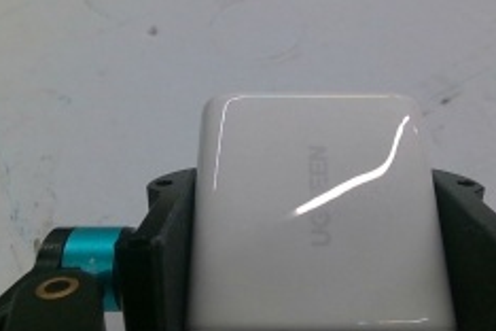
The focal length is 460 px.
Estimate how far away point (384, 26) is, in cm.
23.4
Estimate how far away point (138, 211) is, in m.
0.182
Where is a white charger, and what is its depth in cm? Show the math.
Position in the image: (321, 268)
Endpoints: (191, 264), (444, 264)
Span in pixels = 444 - 191 = 253 px
True span ≈ 5.0 cm
Distance from the camera = focal length × true span / span in pixels = 460 × 5.0 / 253 = 9.1 cm
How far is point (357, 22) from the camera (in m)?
0.237
